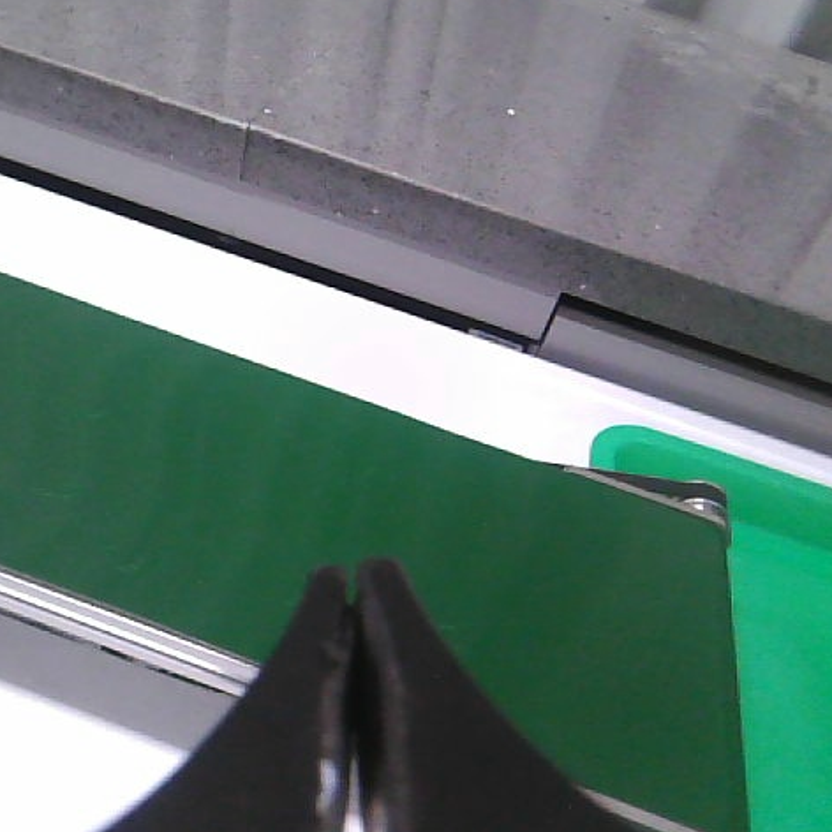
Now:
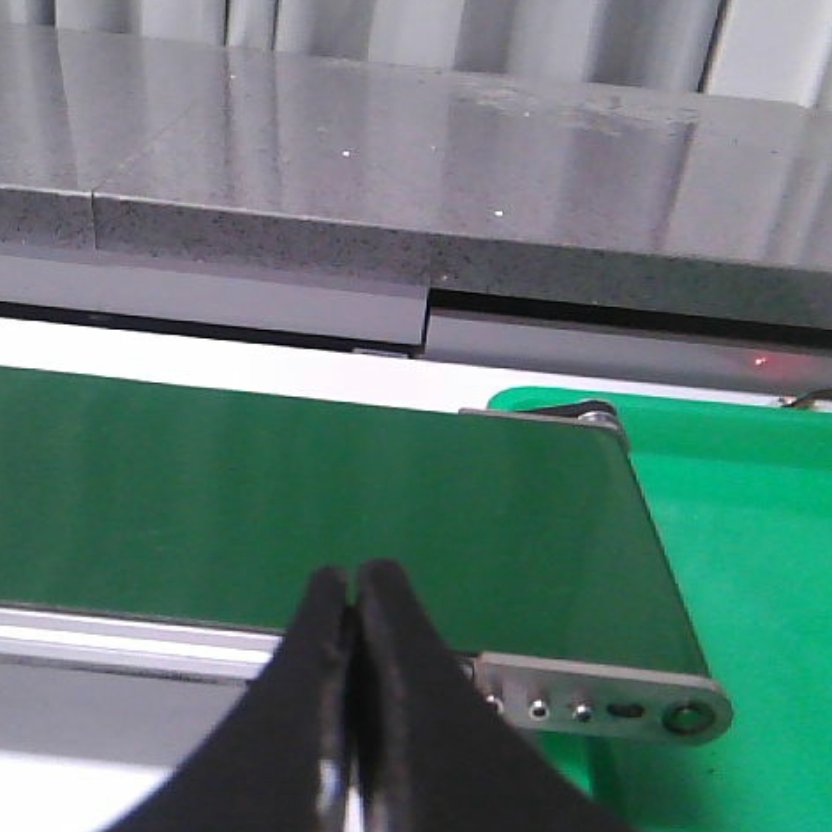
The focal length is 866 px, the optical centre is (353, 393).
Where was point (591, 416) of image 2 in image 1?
[698, 503]
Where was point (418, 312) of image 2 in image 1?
[545, 309]
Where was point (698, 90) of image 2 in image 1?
out of view
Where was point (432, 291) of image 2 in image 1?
[565, 295]
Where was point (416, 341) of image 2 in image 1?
[536, 335]
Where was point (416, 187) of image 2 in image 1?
[577, 173]
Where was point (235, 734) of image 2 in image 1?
on the gripper
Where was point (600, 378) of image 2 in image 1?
[719, 419]
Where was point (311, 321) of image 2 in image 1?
[434, 293]
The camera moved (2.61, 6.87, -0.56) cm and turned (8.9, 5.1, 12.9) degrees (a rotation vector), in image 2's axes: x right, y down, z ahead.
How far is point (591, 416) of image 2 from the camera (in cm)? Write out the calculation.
In image 1: (698, 503)
Lens distortion: small
Without the rotation = (698, 503) rotated by (-8.9, -5.1, -12.9) degrees = (650, 565)
Disparity in y = 565 − 416 = 149 px
Pixels from centre = 565 − 393 = 172 px
Depth = (focal length × move down − pixels from centre × move ahead) / disparity = (866 × 6.87 − 172 × (-0.56)) / 149 = (5949.42 − (-96.32)) / 149 = 6045.74 / 149 = 40.6 cm
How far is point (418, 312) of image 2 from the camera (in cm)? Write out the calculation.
In image 1: (545, 309)
Lens distortion: small
Without the rotation = (545, 309) rotated by (-8.9, -5.1, -12.9) degrees = (457, 412)
Disparity in y = 412 − 312 = 100 px
Pixels from centre = 412 − 393 = 19 px
Depth = (focal length × move down − pixels from centre × move ahead) / disparity = (866 × 6.87 − 19 × (-0.56)) / 100 = (5949.42 − (-10.64)) / 100 = 5960.06 / 100 = 59.6 cm
